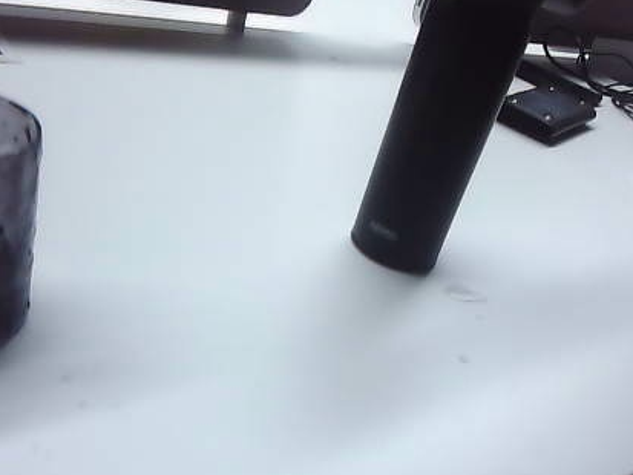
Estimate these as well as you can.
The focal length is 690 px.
The extra depth of the small black box at (x=546, y=111) over the point at (x=485, y=337) is 16.7 inches.
The depth of the point at (x=252, y=118) exceeds that of the point at (x=546, y=299) by 5.9 inches.
Depth-wise, the point at (x=88, y=36) exceeds the point at (x=431, y=255) by 9.5 inches.
The distance between the camera and the point at (x=397, y=383) comes out to 14.5 inches.
The image puts the point at (x=618, y=417) at a depth of 15.5 inches.
